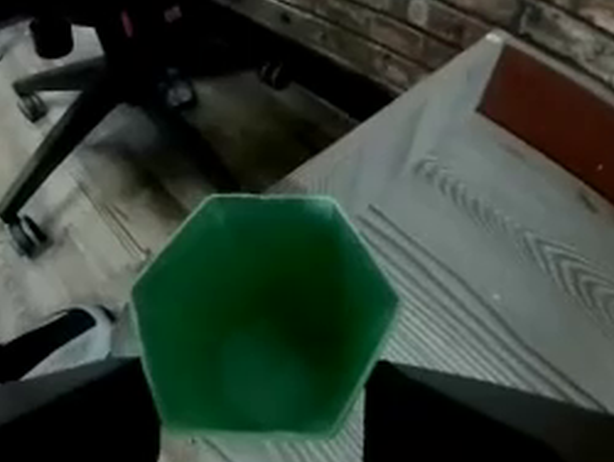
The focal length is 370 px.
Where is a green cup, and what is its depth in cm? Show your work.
Location: (266, 308)
Edges: (135, 312), (393, 318)
Size in pixels = √((393 - 135)² + (318 - 312)²) = 258 px
Real size ≈ 6.8 cm
Distance from the camera = focal length × real size / size in pixels = 370 × 6.8 / 258 = 9.8 cm
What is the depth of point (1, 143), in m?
0.79
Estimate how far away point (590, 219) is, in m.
0.20
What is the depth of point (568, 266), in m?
0.18
